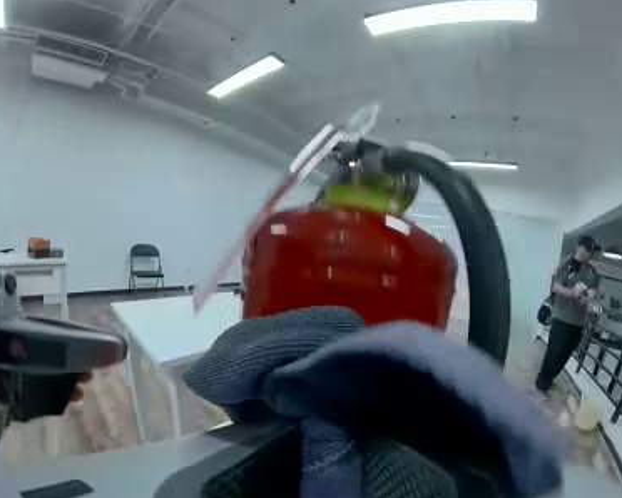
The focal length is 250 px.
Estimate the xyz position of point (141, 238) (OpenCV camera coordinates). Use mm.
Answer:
(-2637, -233, 3630)

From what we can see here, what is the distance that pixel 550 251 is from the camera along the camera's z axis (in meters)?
3.55

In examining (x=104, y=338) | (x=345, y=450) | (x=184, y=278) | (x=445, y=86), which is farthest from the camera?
(x=184, y=278)

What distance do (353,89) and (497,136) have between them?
8.948 feet

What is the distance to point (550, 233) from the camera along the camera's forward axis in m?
3.59

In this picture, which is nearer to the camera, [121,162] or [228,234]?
[121,162]

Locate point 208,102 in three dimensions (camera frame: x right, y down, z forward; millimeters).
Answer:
(-1636, -2348, 3742)

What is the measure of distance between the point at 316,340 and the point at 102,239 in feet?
14.23

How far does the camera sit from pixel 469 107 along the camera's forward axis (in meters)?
3.58

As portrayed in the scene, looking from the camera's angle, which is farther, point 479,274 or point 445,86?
point 445,86

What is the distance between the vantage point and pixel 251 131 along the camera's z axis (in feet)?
14.48

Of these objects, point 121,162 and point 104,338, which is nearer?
point 104,338

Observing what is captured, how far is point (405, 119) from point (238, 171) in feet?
10.92

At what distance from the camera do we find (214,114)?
3.86m

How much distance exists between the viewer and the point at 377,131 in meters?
5.14

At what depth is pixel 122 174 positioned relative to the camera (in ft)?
10.89

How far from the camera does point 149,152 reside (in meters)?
3.57

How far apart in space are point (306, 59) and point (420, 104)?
200.5 centimetres

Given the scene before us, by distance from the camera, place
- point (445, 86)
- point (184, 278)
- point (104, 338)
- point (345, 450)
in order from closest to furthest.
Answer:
point (345, 450) < point (104, 338) < point (445, 86) < point (184, 278)

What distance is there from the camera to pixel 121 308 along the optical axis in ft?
3.00

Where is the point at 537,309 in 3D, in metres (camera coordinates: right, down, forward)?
(4.161, 0.990, 3.531)

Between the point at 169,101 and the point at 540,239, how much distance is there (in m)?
6.58

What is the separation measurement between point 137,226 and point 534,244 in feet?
22.32
